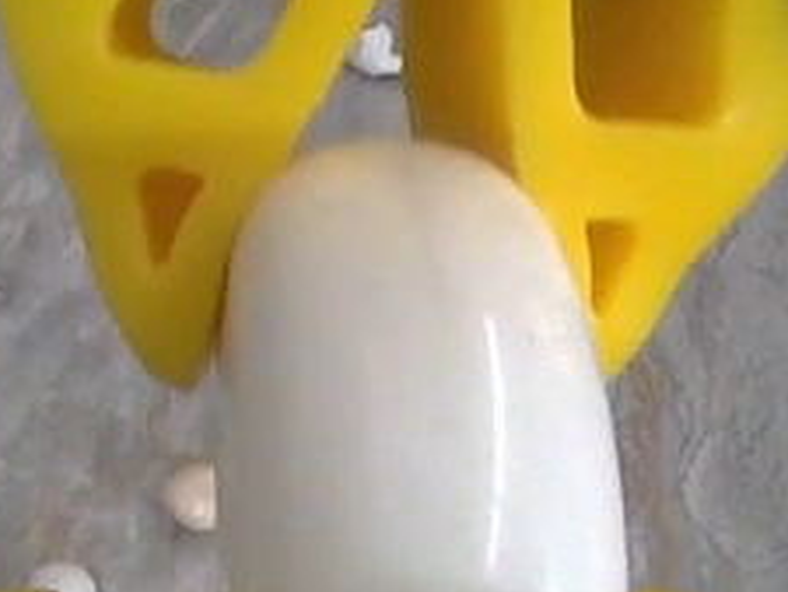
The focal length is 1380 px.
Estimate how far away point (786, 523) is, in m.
0.326
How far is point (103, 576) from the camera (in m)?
0.324
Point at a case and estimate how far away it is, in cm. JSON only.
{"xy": [422, 572], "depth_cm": 6.4}
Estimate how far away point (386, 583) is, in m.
0.064
